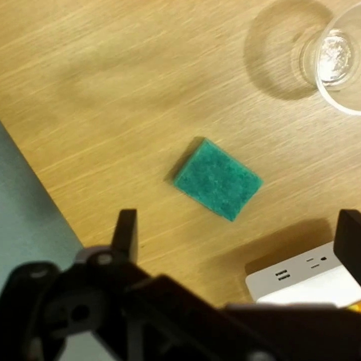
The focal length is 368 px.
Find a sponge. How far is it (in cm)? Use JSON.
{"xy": [219, 181], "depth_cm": 40.6}
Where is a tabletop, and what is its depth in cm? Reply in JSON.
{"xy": [58, 115], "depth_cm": 38.7}
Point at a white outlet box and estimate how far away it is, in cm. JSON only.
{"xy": [309, 282], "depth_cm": 38.6}
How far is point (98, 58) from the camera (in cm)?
37.2
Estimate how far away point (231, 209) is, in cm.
41.7
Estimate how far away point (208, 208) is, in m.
0.42
